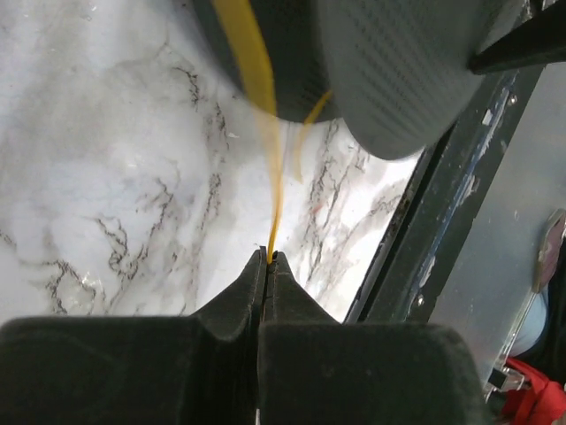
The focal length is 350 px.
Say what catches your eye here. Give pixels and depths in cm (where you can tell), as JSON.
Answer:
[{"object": "marble bench", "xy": [106, 177], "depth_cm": 15.2}, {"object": "dark perforated reel", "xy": [398, 80], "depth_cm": 15.4}, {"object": "thin yellow-orange cable", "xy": [263, 124]}]

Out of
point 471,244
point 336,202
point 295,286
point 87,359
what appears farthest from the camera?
point 471,244

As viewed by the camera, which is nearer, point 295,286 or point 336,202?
point 295,286

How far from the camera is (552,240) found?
0.620m

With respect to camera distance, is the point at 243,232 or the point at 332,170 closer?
the point at 243,232

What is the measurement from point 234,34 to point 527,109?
0.406m

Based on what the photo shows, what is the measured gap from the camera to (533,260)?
0.624 meters

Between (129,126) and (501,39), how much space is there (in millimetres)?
184

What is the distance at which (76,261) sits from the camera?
0.506 feet

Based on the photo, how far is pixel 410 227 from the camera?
0.331 meters

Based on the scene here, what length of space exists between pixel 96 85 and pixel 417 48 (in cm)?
13.9

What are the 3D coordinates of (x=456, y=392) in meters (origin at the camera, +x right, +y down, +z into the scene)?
(0.015, 0.015, 0.030)

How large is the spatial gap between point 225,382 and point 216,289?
0.158 m

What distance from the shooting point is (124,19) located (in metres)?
0.139

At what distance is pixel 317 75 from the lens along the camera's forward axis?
191 mm

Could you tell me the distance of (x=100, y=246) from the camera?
159 mm

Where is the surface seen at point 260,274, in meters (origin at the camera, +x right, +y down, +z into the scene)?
(-0.008, 0.019, 0.114)

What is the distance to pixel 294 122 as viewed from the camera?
20.8cm
